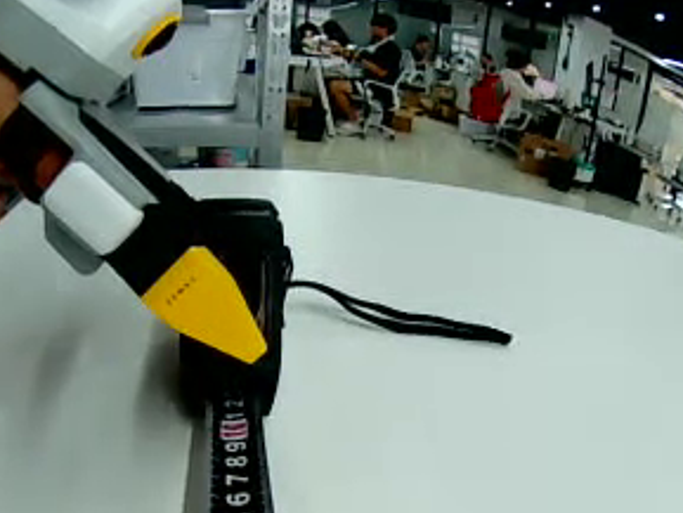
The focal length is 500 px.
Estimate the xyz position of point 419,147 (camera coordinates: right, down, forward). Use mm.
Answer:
(728, -1018, 4520)

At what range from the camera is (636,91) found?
199.82 inches

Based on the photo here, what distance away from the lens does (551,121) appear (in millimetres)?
4853

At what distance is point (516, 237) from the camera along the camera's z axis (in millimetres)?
518

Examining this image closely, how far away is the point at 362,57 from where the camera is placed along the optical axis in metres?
4.63

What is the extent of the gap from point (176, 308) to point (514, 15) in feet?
22.98

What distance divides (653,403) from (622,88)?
626.0cm

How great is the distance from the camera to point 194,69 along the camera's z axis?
3.661 feet

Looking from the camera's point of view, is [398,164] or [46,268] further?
[398,164]

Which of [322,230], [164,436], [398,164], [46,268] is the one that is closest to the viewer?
[164,436]

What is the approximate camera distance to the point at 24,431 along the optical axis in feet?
0.61

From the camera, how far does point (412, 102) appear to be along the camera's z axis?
5803mm

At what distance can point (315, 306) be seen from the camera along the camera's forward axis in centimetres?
32.1

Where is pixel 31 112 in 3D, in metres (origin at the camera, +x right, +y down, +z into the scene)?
(-0.120, -0.067, 0.171)

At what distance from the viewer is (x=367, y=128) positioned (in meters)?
4.67

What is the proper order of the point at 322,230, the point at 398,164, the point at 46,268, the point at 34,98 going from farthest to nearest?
the point at 398,164 > the point at 322,230 > the point at 46,268 > the point at 34,98

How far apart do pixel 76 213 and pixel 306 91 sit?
4.33 m

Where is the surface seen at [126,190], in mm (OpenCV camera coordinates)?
(-87, -31, 194)

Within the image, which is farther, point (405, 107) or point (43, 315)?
point (405, 107)

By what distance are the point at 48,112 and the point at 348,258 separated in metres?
0.26

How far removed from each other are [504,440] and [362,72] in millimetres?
4738

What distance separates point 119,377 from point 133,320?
5.4 cm

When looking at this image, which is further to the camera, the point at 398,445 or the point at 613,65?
the point at 613,65
